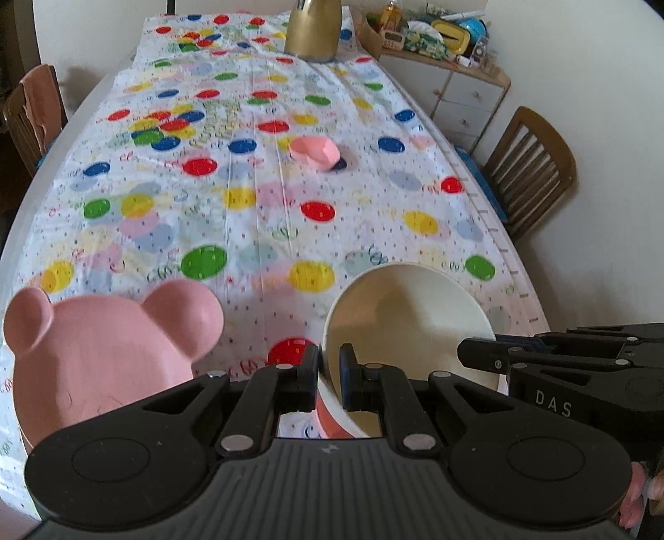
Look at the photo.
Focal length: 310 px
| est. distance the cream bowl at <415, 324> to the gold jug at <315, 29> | 30.2 in. |
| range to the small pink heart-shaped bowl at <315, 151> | 17.8 in. |
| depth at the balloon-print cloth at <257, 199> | 14.9 in. |
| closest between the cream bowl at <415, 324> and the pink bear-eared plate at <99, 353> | The cream bowl. |
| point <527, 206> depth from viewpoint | 35.9 in. |
